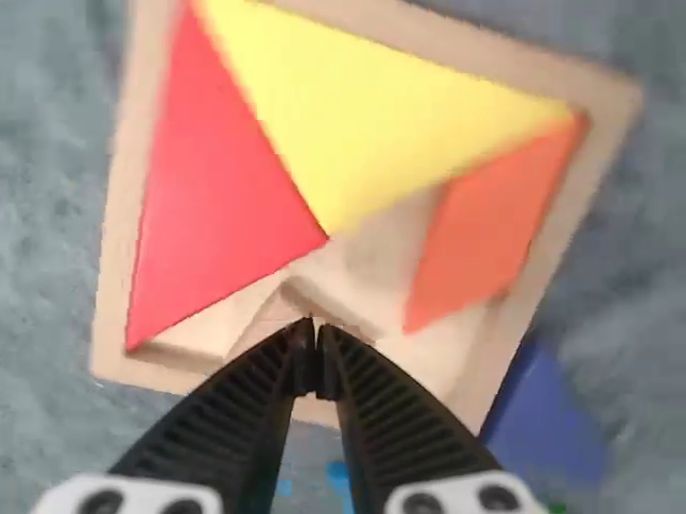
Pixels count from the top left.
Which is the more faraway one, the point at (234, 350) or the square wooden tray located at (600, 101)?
I think the point at (234, 350).
